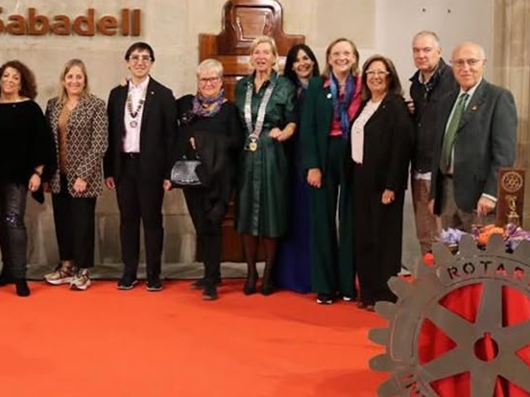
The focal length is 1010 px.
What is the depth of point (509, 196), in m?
4.020
